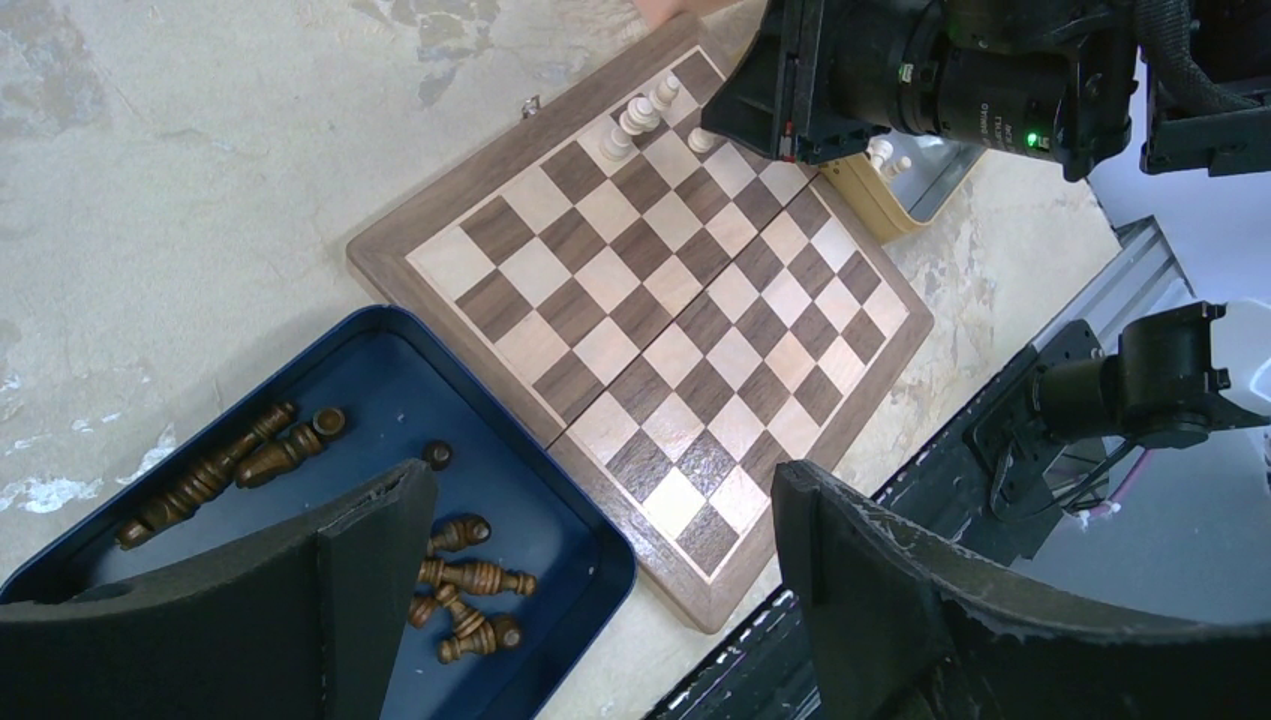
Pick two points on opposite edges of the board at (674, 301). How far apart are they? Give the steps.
Real span ≈ 28.2 cm
Edge pixels: (512, 131), (830, 465)
Span in the image = √((830 - 512)² + (465 - 131)²) = 461 px
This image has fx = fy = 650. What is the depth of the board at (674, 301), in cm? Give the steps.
Distance = focal length · real span / span in the image = 650 · 28.2 / 461 = 39.8 cm
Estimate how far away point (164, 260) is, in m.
0.304
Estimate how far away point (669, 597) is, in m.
0.356
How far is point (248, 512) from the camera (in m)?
0.297
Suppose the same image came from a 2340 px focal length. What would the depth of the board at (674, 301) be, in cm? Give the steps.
Distance = focal length · real span / span in the image = 2340 · 28.2 / 461 = 143.1 cm
